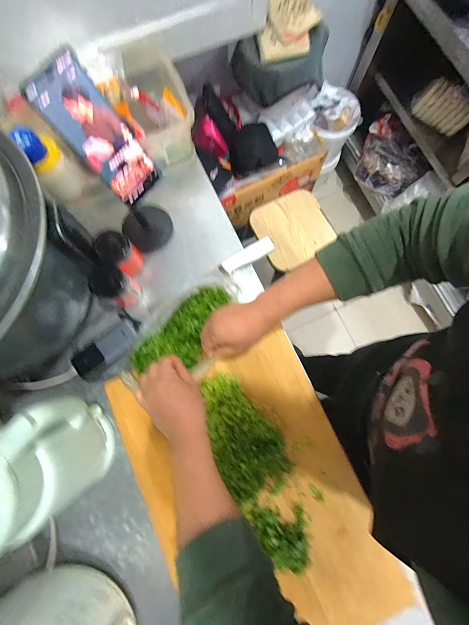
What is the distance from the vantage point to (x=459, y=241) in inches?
10.59

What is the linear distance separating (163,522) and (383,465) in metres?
0.390

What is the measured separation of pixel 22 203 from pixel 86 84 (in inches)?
7.07

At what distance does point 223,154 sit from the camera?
970 mm

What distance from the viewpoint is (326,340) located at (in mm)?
1322

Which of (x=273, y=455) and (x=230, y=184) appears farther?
(x=230, y=184)

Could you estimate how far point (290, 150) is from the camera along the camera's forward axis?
1007 millimetres

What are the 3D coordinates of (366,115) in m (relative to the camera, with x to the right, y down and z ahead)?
(0.609, -0.909, 1.253)

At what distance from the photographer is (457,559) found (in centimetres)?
18.7

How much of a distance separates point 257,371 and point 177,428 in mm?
224

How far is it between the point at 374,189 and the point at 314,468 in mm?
1285

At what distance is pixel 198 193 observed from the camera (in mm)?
639

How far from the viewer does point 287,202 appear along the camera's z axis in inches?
40.19

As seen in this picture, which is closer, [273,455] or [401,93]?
[273,455]

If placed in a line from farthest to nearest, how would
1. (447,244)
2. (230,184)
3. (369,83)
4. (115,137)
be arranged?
(369,83) → (230,184) → (115,137) → (447,244)

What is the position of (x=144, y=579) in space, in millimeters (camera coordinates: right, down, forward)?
(-161, 479, 488)

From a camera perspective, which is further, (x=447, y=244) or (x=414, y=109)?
(x=414, y=109)

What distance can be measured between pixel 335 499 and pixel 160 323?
1.480 feet

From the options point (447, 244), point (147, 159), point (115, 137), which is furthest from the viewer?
point (147, 159)

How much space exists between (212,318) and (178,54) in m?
0.660

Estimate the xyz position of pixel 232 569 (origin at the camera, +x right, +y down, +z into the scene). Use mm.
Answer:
(-2, 239, 253)

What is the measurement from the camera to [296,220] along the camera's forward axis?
1008 mm

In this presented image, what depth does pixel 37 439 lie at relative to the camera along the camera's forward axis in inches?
13.49
